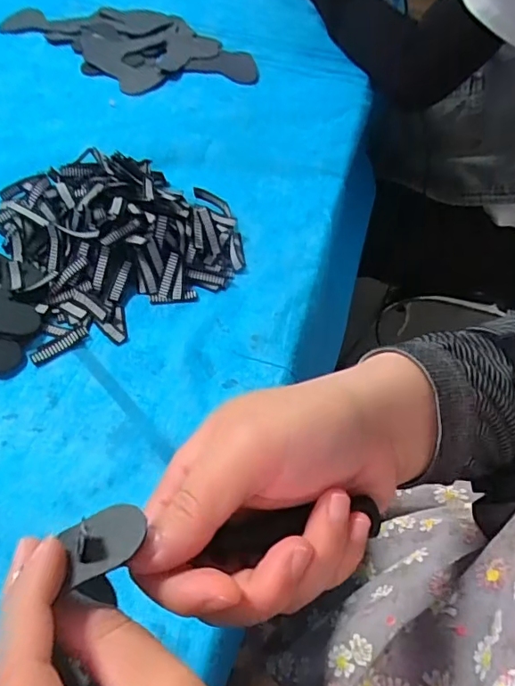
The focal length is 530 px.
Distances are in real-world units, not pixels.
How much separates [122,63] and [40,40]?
12.3cm

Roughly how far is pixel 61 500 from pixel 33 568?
0.137m

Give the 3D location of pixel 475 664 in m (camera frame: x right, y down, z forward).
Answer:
(0.096, 0.142, 0.229)

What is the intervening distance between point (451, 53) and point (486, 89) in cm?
13.8

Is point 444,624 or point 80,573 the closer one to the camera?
point 80,573

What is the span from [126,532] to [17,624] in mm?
42

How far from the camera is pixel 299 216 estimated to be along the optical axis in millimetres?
476

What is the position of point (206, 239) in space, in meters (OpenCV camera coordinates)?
(-0.040, -0.081, 0.418)

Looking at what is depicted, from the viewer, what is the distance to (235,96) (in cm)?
60.9

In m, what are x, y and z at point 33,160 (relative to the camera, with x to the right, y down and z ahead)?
(-0.205, -0.166, 0.488)

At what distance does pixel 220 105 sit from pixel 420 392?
1.526 ft

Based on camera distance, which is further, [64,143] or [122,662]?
[64,143]

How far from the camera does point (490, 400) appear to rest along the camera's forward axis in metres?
0.257

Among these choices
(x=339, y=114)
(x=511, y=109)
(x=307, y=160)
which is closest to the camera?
(x=307, y=160)

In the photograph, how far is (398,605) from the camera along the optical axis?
12.57 inches

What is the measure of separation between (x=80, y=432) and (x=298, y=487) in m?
0.179

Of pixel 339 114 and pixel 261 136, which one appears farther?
pixel 339 114

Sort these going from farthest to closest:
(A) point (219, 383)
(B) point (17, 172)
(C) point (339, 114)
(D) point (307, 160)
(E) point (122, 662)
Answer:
(C) point (339, 114) → (D) point (307, 160) → (B) point (17, 172) → (A) point (219, 383) → (E) point (122, 662)

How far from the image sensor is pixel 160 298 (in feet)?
1.308

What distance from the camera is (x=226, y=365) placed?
36.1 centimetres

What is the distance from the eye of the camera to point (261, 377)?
360mm

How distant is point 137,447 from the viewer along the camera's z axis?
31.6cm

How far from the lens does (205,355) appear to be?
1.199ft
